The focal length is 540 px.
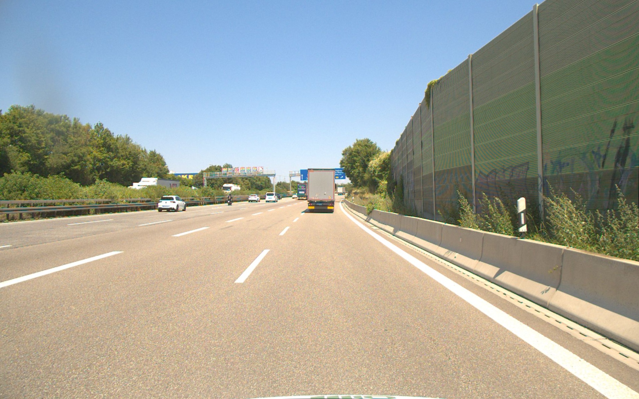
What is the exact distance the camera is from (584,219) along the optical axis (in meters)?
8.59

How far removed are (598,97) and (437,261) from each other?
5.13 meters

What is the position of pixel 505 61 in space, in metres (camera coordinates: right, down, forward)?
(4.47, -3.19, 13.29)

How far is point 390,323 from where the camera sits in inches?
260

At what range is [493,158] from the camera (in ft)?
46.6

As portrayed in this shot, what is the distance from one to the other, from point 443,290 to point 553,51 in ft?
17.9

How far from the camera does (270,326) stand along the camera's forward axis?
641 cm

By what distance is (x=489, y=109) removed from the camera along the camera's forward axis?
14.4m

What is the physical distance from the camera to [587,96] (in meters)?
9.84

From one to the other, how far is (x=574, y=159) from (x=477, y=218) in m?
3.13

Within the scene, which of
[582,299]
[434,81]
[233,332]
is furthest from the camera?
[434,81]

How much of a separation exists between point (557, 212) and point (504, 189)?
2320 millimetres

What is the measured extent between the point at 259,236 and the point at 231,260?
782 cm

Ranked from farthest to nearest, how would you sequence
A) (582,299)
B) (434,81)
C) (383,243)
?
(434,81) > (383,243) > (582,299)

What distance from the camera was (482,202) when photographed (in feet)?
43.1

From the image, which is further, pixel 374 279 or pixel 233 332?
pixel 374 279

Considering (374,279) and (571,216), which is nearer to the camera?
(571,216)

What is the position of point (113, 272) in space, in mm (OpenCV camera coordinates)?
(-4318, 1495, 10997)

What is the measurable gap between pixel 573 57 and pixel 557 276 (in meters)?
4.45

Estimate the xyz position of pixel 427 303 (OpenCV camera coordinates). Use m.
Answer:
(1.49, 1.48, 7.80)

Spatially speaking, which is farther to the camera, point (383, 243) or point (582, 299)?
point (383, 243)

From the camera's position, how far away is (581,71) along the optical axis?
9996 millimetres

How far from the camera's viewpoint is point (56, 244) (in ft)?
57.2
